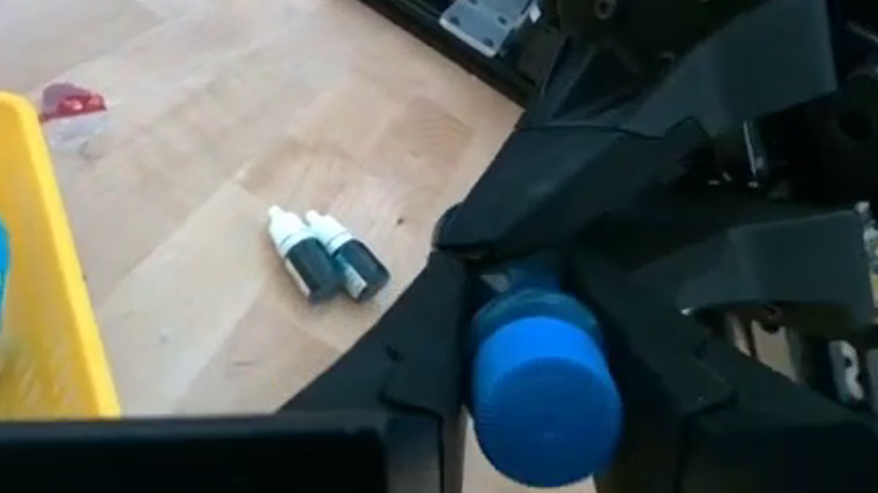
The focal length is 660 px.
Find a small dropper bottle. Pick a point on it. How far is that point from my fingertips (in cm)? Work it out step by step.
Where the fingertips would meet: at (512, 276), depth ≈ 11.0 cm
Small dropper bottle: at (308, 263), depth ≈ 28.7 cm
Ahead = object depth − fingertip depth = 28.7 − 11.0 = 17.7 cm
Right of the fingertips ≈ -7.2 cm
Down from the fingertips ≈ 2.6 cm
Distance = √(ahead² + right² + down²) = √(17.7² + (-7.2)² + 2.6²) = 19.3 cm
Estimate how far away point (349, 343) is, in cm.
28.3
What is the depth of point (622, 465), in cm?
7.4
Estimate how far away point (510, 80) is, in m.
0.501
